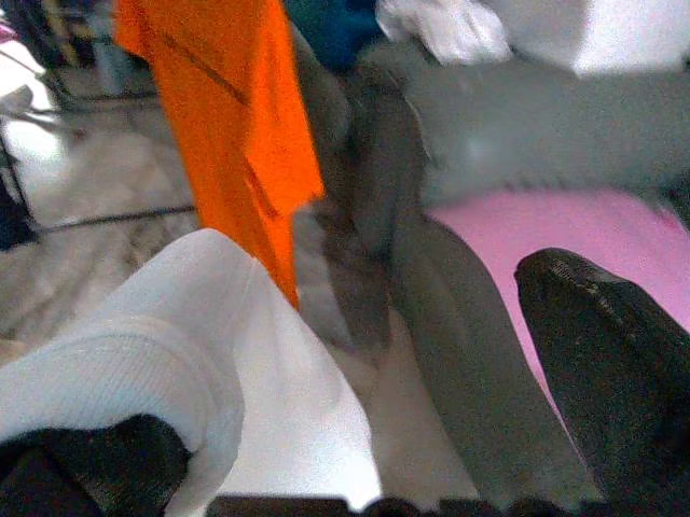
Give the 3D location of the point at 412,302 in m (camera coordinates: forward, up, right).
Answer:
(0.825, -0.090, 0.130)

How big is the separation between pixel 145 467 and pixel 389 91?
84.0 cm

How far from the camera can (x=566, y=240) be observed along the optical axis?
595 millimetres

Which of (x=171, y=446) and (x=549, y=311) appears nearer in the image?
(x=171, y=446)

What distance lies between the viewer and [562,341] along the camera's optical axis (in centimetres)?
8.4

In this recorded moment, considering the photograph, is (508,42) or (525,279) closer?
(525,279)

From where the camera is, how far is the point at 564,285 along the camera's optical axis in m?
0.082

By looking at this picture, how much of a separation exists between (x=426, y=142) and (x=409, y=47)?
0.251m

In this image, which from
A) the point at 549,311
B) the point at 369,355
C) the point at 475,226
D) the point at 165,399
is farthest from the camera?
the point at 369,355

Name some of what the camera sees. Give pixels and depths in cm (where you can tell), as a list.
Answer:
- pink cloth [539,231]: 60.1 cm
- grey sofa [518,141]

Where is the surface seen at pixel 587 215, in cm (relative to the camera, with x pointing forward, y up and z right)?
(64.3, 5.7, 36.1)

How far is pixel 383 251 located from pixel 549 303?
942 millimetres

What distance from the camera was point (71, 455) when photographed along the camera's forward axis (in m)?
0.061

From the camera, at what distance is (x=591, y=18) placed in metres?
0.619

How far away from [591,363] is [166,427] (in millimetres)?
70

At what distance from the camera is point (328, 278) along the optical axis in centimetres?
106.1

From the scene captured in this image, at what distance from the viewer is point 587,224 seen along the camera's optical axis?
0.627 metres

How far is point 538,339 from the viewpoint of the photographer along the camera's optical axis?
0.094 m
